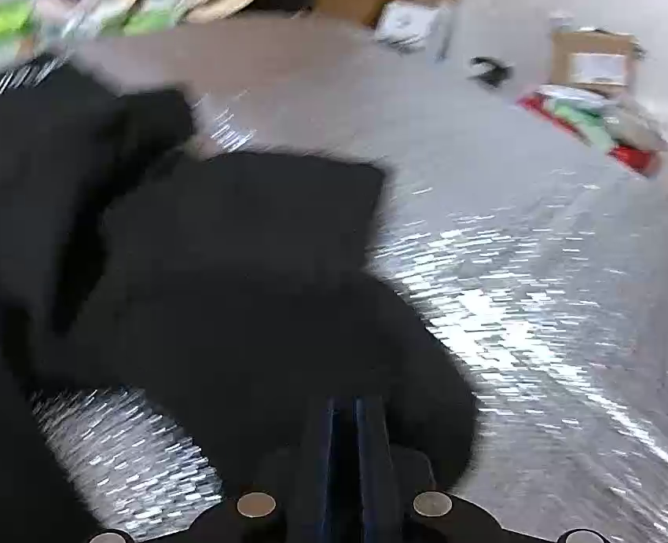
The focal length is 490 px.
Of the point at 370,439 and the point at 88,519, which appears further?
the point at 88,519

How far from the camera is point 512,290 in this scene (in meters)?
0.23

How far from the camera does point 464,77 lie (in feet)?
1.49

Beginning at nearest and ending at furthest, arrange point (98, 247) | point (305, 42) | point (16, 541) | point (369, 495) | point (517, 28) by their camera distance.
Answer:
point (369, 495), point (16, 541), point (98, 247), point (305, 42), point (517, 28)

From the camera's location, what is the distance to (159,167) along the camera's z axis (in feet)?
0.75

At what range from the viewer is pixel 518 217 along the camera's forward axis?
282 millimetres

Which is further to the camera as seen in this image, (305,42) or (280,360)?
(305,42)

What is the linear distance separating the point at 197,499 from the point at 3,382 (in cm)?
7.7

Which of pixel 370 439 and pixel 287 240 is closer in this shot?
pixel 370 439

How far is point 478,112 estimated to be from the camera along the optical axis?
389 mm

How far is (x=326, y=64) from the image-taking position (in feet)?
1.30

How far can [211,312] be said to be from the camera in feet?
0.57

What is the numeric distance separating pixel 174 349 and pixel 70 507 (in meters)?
0.07

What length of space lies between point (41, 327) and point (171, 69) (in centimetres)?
25.7

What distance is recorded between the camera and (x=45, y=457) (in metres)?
0.12

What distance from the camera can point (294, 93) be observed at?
33.9 cm

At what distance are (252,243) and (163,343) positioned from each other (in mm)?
60

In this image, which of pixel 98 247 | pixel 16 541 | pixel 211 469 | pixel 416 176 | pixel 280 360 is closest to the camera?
pixel 16 541

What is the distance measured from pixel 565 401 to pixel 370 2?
1316mm

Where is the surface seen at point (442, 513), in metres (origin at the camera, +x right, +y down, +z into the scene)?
(0.017, 0.038, 0.069)

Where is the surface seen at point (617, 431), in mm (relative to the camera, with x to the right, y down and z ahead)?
(126, 71, 182)

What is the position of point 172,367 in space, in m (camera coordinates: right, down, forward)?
(-0.055, 0.032, 0.157)

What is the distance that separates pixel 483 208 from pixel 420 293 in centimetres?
9.3
